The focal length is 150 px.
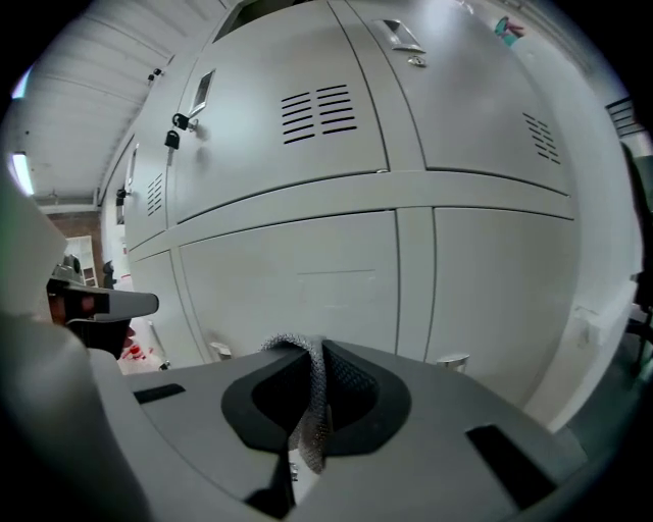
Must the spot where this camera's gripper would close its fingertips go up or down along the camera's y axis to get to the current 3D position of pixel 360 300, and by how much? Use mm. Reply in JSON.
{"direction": "up", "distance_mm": 23}

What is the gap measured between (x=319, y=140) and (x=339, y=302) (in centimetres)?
14.4

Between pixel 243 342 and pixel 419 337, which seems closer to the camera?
pixel 419 337

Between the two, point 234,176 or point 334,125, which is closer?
point 334,125

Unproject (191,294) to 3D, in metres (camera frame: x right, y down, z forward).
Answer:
(-0.186, 0.039, 0.173)

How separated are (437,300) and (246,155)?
227 millimetres

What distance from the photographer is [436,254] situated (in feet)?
0.362

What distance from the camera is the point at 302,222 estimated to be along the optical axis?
127 millimetres

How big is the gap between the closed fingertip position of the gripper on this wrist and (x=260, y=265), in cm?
8.4

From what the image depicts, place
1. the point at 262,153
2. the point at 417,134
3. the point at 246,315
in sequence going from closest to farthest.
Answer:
the point at 417,134, the point at 262,153, the point at 246,315

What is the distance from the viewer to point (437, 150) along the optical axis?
0.094 metres

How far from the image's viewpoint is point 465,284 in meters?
0.109

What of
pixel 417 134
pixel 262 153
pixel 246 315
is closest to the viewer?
pixel 417 134

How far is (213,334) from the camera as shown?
0.178 m

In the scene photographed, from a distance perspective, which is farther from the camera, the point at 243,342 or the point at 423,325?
the point at 243,342

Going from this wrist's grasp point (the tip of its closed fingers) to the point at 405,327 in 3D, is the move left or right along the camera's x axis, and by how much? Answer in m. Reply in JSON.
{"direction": "right", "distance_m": 0.081}

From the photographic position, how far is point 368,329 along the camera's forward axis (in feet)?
0.435

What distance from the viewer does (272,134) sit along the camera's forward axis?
11.7 centimetres

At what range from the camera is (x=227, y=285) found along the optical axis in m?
0.155

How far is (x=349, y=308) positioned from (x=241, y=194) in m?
0.150

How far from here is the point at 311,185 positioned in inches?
4.71

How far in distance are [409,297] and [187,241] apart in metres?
0.260

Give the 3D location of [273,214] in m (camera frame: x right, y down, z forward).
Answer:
(-0.046, -0.046, 0.130)

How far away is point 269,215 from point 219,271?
0.089 m

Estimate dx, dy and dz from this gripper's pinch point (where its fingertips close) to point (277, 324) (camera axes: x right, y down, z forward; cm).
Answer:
(-4.3, 0.8, 4.4)

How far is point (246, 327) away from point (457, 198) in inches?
9.72

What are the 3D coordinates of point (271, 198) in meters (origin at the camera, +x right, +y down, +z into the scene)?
(-0.048, -0.061, 0.128)
